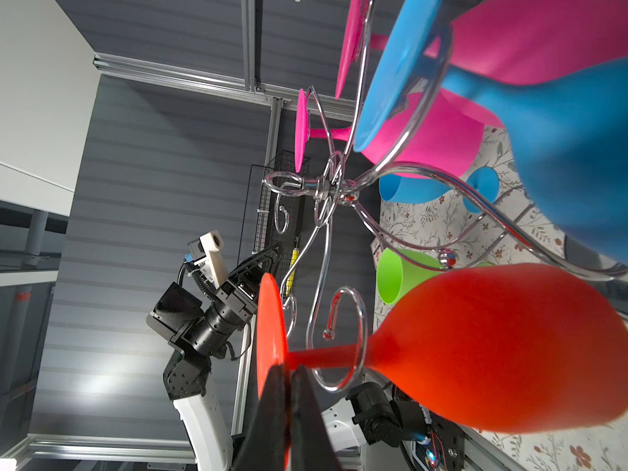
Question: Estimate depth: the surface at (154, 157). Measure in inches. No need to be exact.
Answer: 31 inches.

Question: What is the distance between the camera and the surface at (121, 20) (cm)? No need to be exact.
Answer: 62 centimeters.

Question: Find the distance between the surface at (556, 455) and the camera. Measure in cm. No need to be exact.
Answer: 34 centimeters.

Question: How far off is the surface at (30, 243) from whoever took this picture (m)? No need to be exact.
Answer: 1.90 meters.

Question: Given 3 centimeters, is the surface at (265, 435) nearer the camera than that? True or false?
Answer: False.

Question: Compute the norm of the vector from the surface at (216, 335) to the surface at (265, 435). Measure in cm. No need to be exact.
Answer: 39 centimeters.

